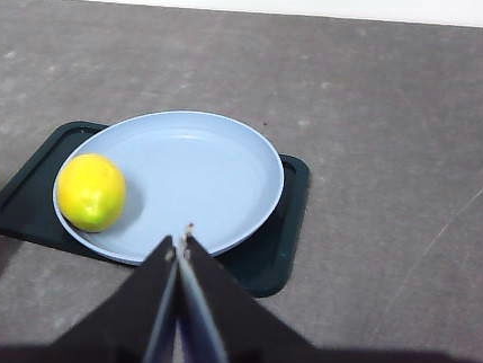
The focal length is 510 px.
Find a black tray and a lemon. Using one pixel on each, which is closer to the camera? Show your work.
Black tray: pixel (20, 213), depth ≈ 45.2 cm
Lemon: pixel (91, 185), depth ≈ 39.6 cm
Comparison: 39.6 < 45.2
Closer to the camera: lemon
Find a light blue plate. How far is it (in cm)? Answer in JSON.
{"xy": [200, 169], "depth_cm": 47.5}
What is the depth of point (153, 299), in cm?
9.4
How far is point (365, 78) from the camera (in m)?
0.609
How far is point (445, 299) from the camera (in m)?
0.368
